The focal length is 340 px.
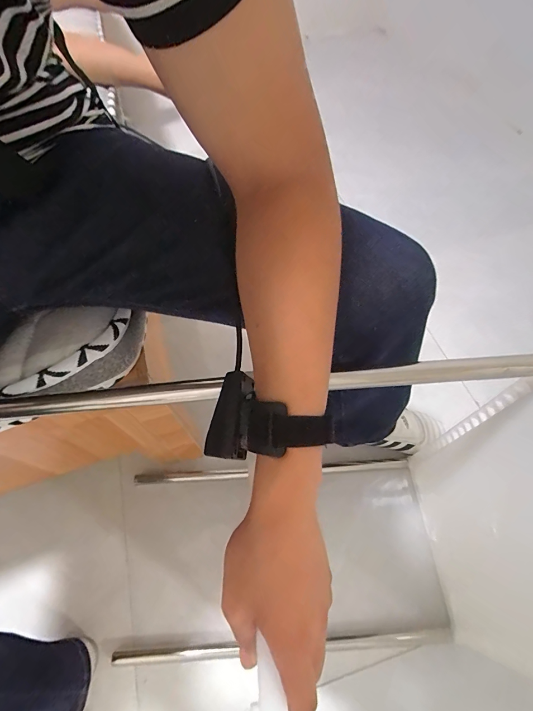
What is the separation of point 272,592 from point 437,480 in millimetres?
482

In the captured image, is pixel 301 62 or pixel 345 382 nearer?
pixel 301 62

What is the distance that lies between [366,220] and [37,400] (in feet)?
1.15

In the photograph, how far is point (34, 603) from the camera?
1.927ft

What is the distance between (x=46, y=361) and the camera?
0.35 m

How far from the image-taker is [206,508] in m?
0.65

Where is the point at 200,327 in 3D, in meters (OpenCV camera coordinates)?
(-0.169, -0.071, 0.866)

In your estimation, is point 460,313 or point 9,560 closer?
point 460,313

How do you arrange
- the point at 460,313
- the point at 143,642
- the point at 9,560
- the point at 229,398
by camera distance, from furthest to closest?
1. the point at 9,560
2. the point at 143,642
3. the point at 460,313
4. the point at 229,398

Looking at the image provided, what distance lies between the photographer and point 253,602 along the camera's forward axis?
0.21 metres

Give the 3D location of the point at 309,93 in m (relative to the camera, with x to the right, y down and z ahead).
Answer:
(0.028, -0.172, 0.222)

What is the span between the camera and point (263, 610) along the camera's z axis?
0.668ft

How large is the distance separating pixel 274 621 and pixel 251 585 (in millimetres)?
22

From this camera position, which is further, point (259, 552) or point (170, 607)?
point (170, 607)

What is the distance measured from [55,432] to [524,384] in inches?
21.93

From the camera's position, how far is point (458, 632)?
0.51 metres

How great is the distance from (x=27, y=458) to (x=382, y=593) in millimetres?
616

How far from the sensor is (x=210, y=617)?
0.56 meters

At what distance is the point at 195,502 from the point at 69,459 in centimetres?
24.8

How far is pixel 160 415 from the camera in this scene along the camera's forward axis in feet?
1.53

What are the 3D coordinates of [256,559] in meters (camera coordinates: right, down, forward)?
(-0.007, 0.130, 0.215)

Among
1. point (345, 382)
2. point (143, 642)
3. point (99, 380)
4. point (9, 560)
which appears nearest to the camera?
point (345, 382)

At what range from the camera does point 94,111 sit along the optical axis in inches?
14.54
